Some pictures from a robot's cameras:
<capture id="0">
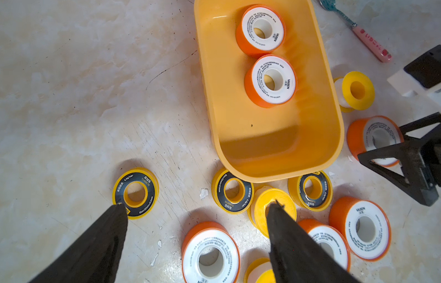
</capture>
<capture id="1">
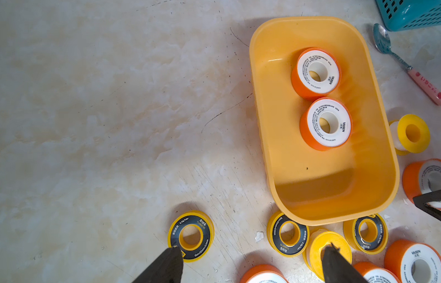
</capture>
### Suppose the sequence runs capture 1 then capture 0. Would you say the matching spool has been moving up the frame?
yes

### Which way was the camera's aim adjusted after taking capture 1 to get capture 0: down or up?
down

